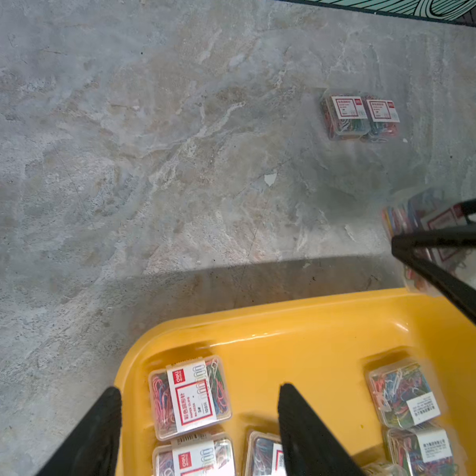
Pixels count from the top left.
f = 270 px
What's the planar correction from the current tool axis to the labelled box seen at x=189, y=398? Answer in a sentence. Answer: Shift it 9 millimeters to the left and 128 millimeters down.
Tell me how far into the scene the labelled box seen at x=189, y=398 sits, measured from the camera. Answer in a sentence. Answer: It's about 230 millimeters away.
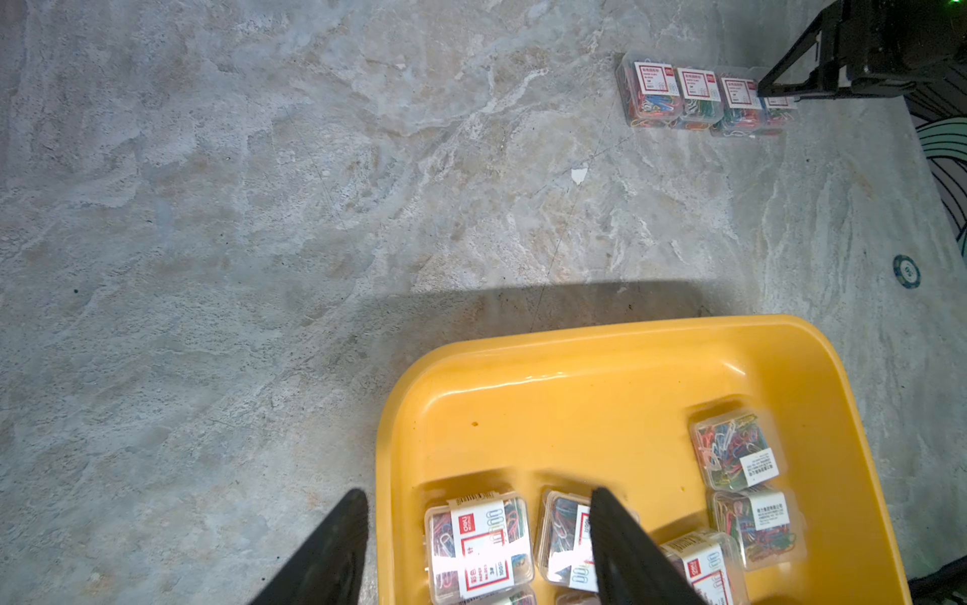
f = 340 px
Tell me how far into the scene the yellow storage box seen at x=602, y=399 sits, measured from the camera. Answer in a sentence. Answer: It's about 281 millimeters away.
